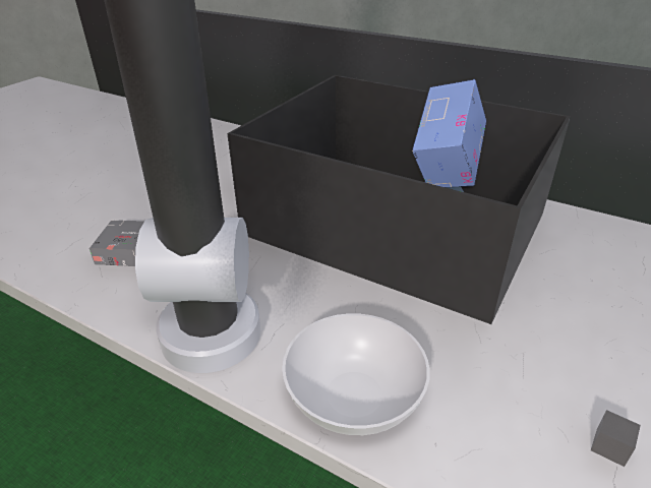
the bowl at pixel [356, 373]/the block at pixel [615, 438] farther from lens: the bowl
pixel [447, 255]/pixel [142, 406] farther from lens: pixel [142, 406]
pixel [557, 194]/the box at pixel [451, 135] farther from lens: pixel [557, 194]
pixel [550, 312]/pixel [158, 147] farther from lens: pixel [550, 312]
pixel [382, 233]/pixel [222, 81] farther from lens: pixel [222, 81]
